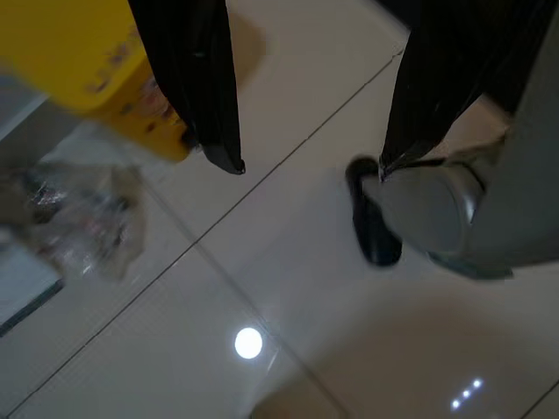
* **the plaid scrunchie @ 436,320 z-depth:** no plaid scrunchie visible
